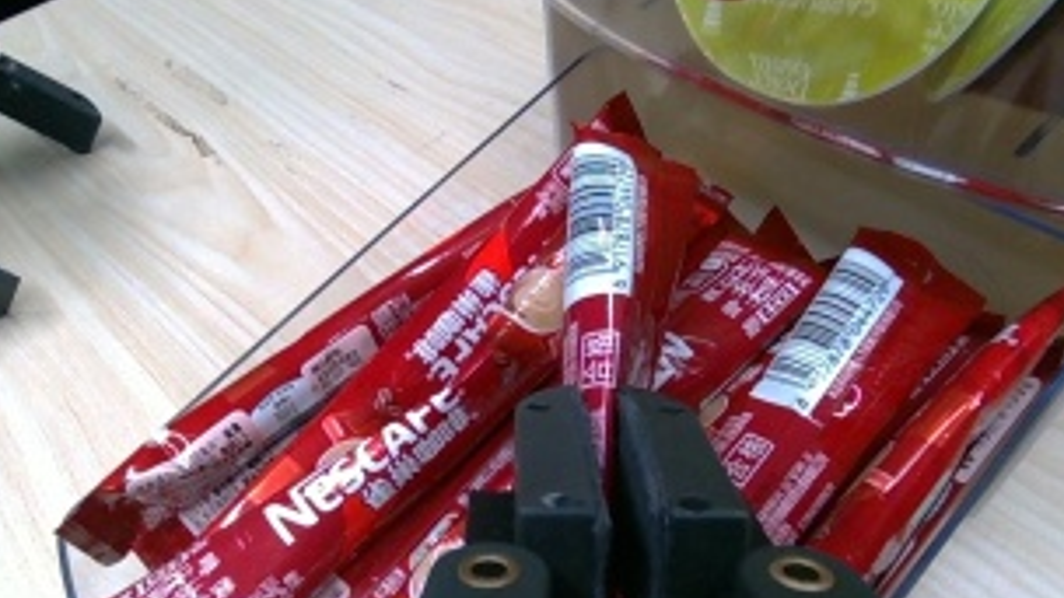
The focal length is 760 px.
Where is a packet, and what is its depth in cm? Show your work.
Pixel: (817, 400)
Endpoints: (784, 344), (886, 423)
Apparent span = sqrt((886 - 784)^2 + (423 - 344)^2) = 129 px
True span: about 2.1 cm
Distance from the camera = focal length * true span / apparent span = 760 * 2.1 / 129 = 12.4 cm
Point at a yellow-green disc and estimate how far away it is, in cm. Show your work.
Pixel: (824, 40)
Endpoints: (694, 38), (957, 38)
Apparent span = 957 - 694 = 263 px
True span: about 4.1 cm
Distance from the camera = focal length * true span / apparent span = 760 * 4.1 / 263 = 11.8 cm
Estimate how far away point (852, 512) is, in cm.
11.6
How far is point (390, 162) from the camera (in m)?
0.302
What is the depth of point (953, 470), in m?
0.119
